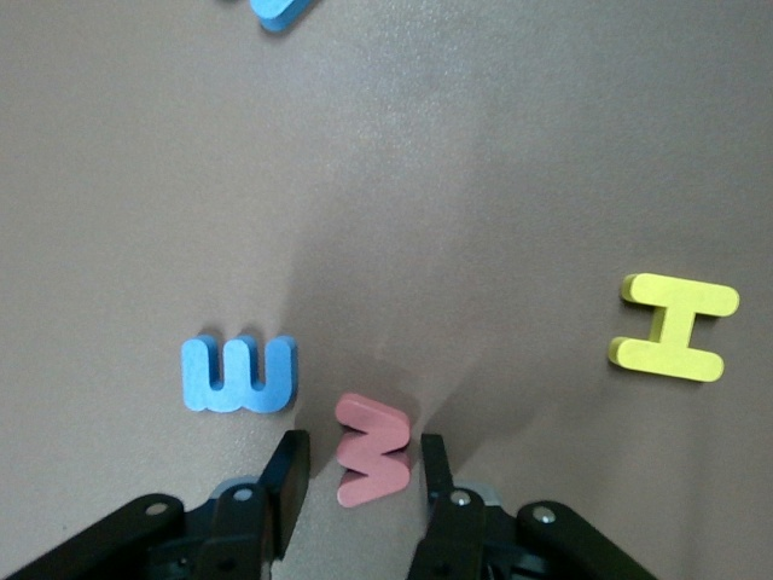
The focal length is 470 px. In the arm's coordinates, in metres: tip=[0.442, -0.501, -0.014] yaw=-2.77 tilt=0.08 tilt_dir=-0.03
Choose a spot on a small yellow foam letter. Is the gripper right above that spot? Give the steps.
Small yellow foam letter: pixel (678, 299)
Going straight down, the gripper lands at: (360, 472)
Gap right in the picture ≈ 0.100 m
Gap up in the picture ≈ 0.060 m
Picture right, in the arm's axes = (cos(yaw), sin(yaw)) = (cos(-2.77), sin(-2.77)) = (-0.932, -0.363)
Picture up, in the arm's axes = (-sin(yaw), cos(yaw)) = (0.363, -0.932)
Move = gap right * picture right + gap up * picture up = 0.100 * (-0.932, -0.363) + 0.060 * (0.363, -0.932) = (-0.071, -0.092) m
Goal = tip + move = (0.442, -0.501) + (-0.071, -0.092) = (0.371, -0.593) m
Length of the move = sqrt((-0.071)^2 + (-0.092)^2) = 0.116 m
Lined up (within 0.02 m)? 0.116 >= 0.02, so no
